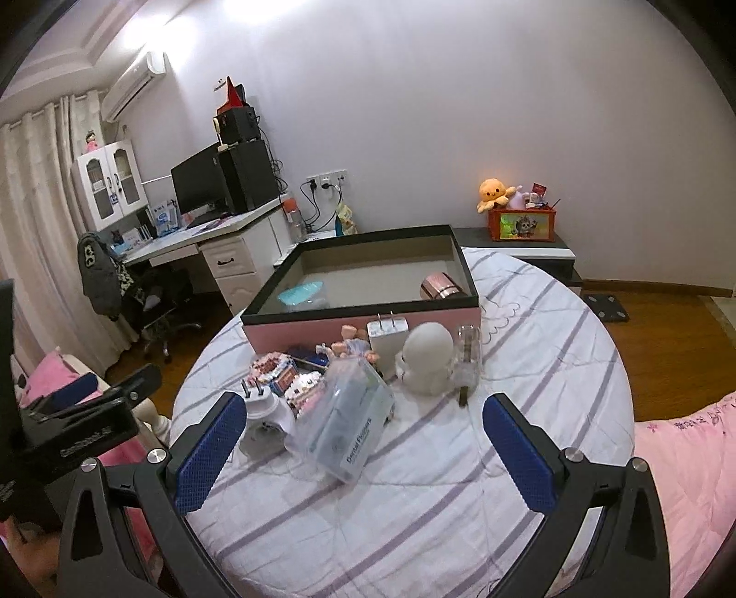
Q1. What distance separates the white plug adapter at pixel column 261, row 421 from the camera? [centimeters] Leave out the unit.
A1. 22.1

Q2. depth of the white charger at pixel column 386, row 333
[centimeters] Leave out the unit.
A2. 27.4

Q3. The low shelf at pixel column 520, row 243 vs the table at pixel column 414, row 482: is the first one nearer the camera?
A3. No

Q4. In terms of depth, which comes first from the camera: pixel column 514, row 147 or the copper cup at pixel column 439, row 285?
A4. copper cup at pixel column 439, row 285

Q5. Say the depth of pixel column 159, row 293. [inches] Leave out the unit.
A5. 61.8

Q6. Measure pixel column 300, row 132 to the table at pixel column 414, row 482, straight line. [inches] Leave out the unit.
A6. 65.2

